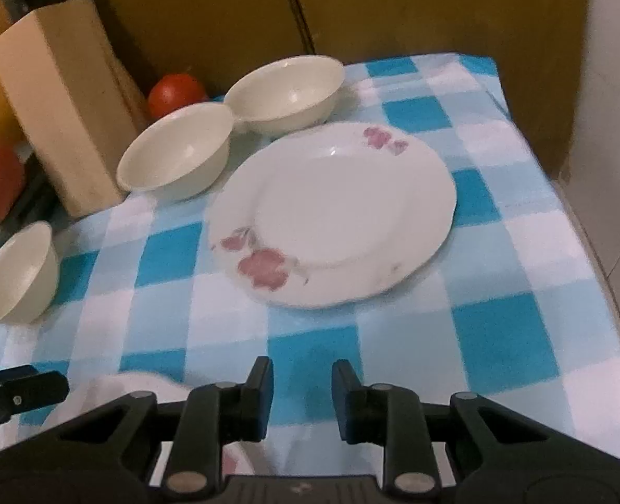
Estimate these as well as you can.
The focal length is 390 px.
**From where this photo was taken, how far away is point (312,70)?**
It's 36.0cm away.

**How far is point (78,61) from where the picture was taken?**
29.2cm.

**More than 44cm between the camera and point (392,328)?**
No.

